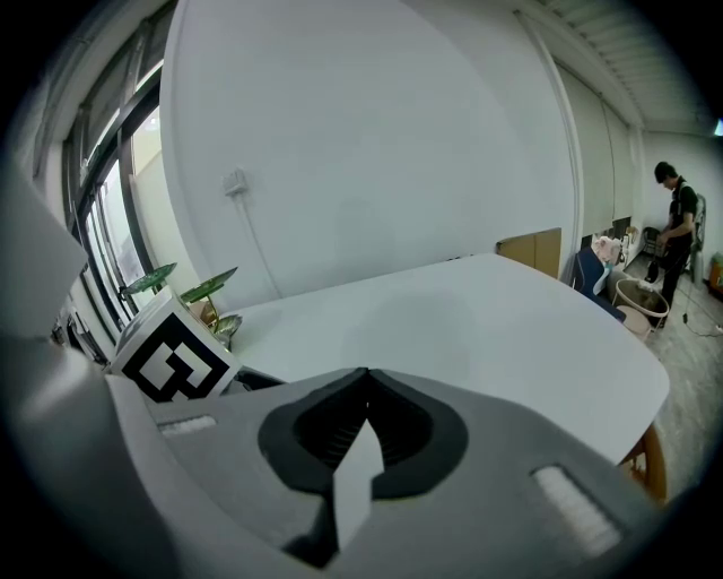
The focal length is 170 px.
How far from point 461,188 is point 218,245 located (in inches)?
41.86

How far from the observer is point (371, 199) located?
59.6cm

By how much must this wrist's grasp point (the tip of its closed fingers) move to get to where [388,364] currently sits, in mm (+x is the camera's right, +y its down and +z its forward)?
(43, 67, 136)

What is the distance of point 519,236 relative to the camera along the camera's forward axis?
68.4cm

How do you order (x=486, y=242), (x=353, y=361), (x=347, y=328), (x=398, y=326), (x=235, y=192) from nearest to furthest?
(x=353, y=361), (x=398, y=326), (x=347, y=328), (x=235, y=192), (x=486, y=242)

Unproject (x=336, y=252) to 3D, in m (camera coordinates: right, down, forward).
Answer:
(-0.111, -0.127, 0.663)

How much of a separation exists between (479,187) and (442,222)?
0.244 m

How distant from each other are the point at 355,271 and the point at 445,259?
1.308ft

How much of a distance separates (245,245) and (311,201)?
1.101 feet

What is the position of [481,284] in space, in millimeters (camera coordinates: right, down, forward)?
(281, -1, 362)

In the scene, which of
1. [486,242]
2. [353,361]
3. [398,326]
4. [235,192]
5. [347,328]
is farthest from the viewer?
[486,242]

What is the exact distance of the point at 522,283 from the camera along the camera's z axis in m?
0.312

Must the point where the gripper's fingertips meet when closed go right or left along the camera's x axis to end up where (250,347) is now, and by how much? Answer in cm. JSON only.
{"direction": "left", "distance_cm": 27.8}

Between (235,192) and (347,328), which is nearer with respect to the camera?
(347,328)

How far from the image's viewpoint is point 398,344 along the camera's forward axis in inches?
10.83

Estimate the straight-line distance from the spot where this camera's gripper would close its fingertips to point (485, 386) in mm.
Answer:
178

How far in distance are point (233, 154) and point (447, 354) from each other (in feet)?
3.036

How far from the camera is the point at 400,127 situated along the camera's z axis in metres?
0.495

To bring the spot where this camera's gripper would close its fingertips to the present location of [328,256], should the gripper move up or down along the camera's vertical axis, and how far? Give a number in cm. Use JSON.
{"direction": "up", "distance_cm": 16.8}

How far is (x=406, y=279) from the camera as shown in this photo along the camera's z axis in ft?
1.654

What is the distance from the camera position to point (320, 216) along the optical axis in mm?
607

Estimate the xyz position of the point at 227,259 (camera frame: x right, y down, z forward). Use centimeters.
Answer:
(-60.3, -11.2, 63.4)

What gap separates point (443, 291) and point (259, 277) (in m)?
0.713

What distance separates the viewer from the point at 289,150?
1.654 feet

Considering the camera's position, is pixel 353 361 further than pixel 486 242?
No

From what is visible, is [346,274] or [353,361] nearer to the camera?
[353,361]

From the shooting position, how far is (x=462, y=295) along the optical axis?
34.6cm
